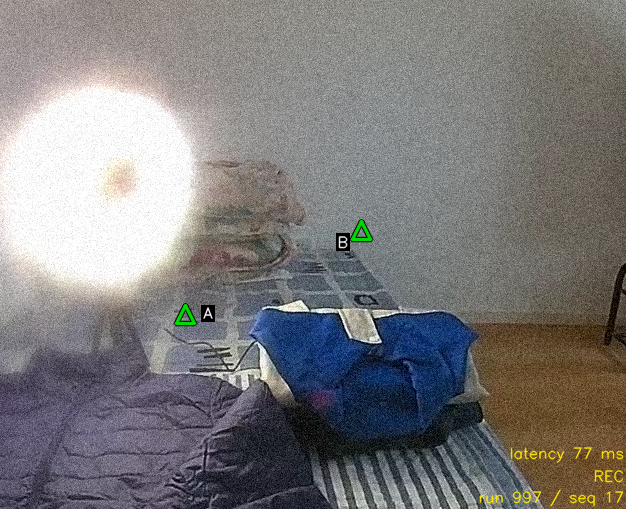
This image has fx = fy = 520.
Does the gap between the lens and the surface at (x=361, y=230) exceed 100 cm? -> yes
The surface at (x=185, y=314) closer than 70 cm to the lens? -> no
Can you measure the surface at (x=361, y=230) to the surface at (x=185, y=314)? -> 104 cm
